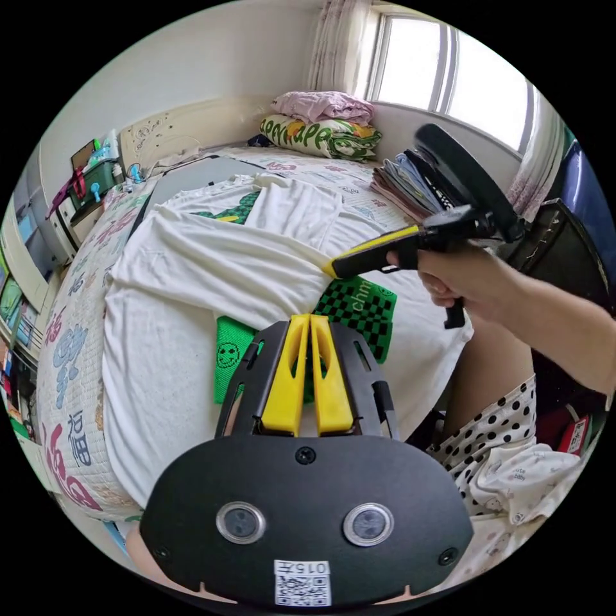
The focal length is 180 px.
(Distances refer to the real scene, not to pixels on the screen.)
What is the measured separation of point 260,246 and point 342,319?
191 millimetres

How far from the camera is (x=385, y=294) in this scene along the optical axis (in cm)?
28.2

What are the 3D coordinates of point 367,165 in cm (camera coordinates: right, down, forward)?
(55.7, -142.4, 132.3)

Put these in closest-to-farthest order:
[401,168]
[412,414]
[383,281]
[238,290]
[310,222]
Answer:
[412,414], [238,290], [383,281], [310,222], [401,168]

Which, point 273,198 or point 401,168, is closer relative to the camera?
point 273,198

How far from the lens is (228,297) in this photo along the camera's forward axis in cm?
27.4

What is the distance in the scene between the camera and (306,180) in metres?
0.735

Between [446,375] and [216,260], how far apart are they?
0.463 m

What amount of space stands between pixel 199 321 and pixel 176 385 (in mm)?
110

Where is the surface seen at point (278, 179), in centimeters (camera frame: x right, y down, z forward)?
(-11.7, -50.8, 56.1)

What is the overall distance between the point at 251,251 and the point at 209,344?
0.173m

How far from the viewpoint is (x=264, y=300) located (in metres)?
0.271

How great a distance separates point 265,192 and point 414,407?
71.7 cm

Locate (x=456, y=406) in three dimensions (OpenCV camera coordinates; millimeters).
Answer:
(418, 261, 372)

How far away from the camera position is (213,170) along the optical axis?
840mm

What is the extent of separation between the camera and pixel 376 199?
27.25 inches

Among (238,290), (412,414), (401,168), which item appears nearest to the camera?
(412,414)

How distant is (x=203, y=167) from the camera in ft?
3.152

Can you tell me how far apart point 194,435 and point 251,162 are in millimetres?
1508

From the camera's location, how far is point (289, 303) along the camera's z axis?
26.6cm

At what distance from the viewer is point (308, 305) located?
26.5cm

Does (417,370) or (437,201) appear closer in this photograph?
(417,370)

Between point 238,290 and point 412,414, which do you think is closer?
point 412,414
